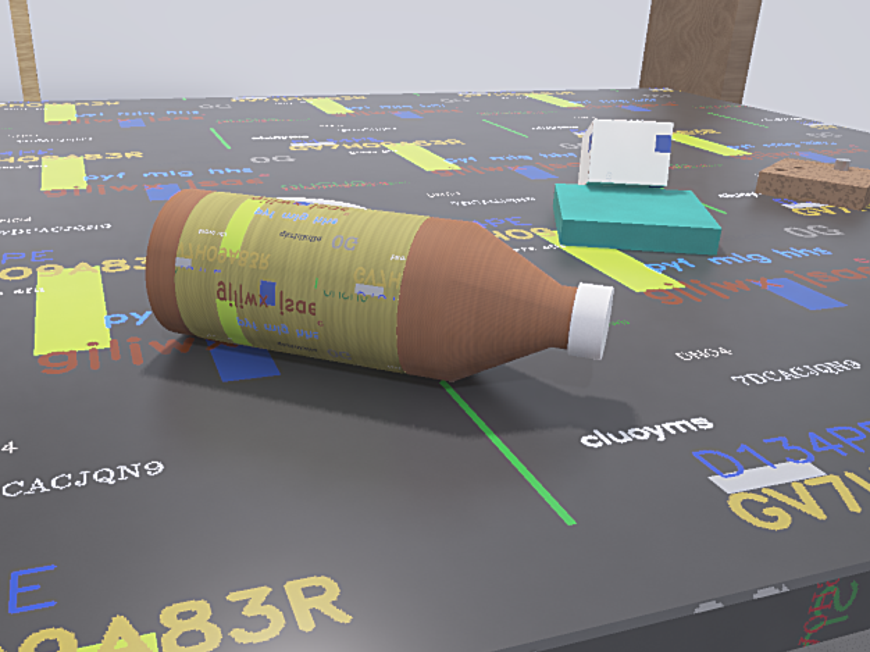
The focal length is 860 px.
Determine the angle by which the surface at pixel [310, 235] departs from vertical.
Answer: 54 deg
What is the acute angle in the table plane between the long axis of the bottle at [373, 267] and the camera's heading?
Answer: 75 deg
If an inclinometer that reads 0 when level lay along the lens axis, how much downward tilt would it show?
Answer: 22 deg
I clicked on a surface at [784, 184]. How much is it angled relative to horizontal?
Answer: 90 deg
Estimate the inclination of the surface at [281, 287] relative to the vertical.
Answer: 13 deg
